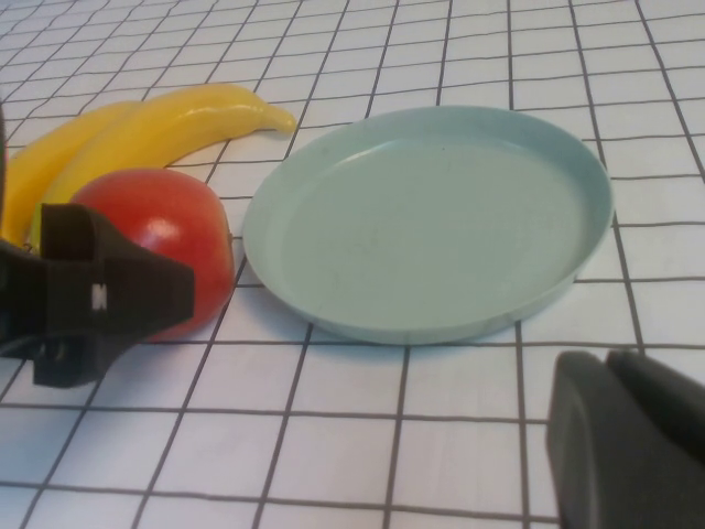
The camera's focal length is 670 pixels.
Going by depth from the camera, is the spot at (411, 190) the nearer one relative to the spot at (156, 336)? no
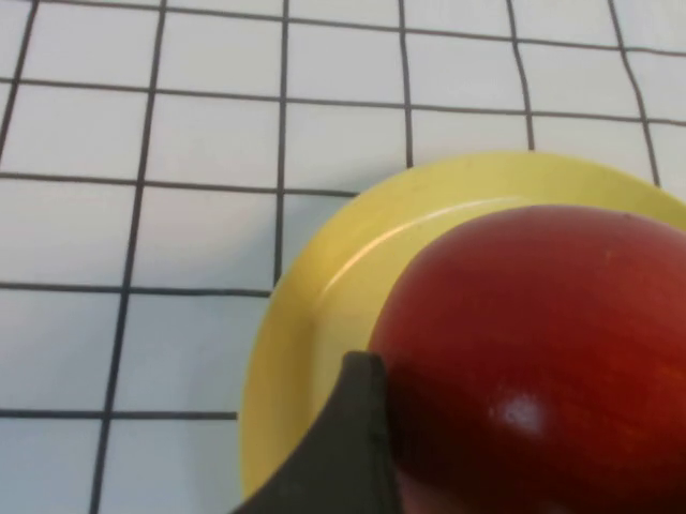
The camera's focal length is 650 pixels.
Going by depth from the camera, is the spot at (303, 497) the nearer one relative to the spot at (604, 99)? yes
